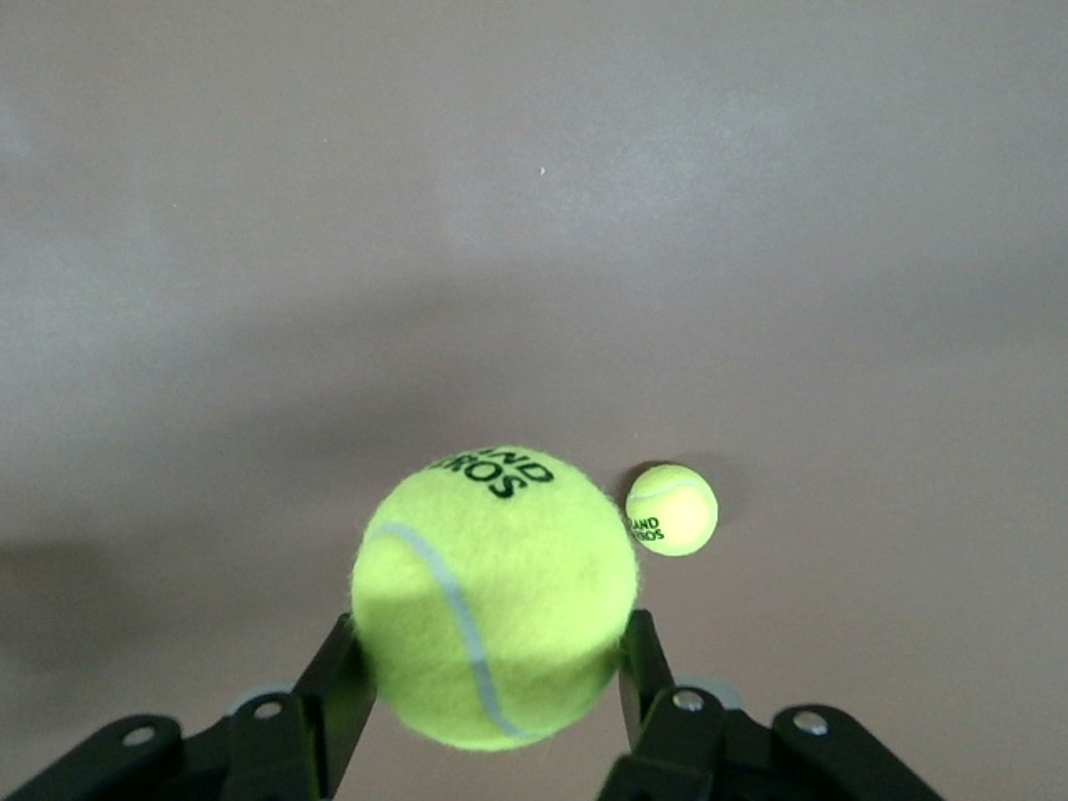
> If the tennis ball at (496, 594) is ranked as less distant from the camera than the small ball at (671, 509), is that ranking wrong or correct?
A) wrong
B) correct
B
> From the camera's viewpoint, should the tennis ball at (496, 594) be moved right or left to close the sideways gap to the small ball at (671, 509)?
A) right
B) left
A
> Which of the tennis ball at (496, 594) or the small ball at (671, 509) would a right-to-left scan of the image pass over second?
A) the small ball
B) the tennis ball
B
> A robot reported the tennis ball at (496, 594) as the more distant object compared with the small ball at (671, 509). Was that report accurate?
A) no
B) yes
A
